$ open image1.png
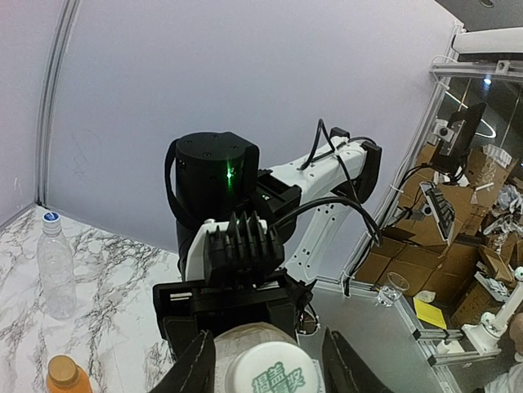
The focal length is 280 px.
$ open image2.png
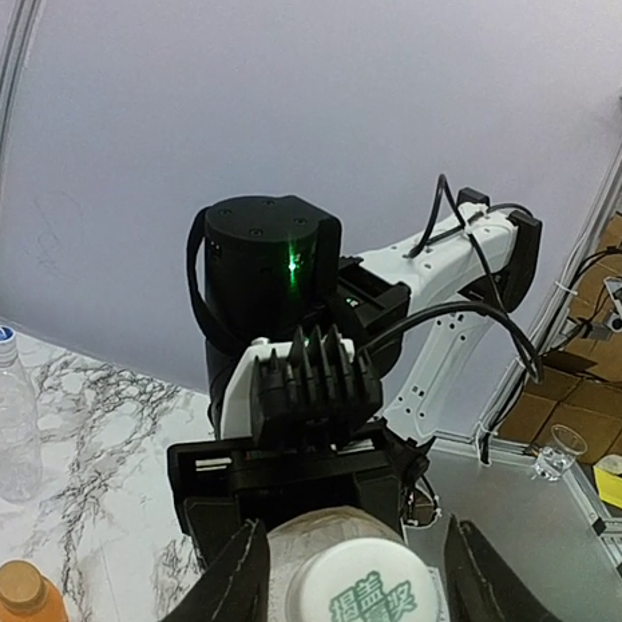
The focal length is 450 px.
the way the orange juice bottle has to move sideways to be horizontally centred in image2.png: right.
